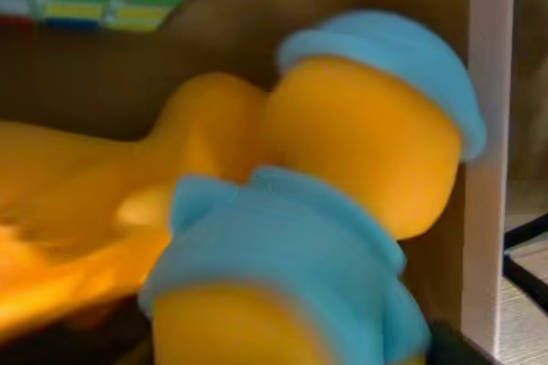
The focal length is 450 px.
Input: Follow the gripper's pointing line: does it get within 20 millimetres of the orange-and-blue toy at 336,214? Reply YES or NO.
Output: NO
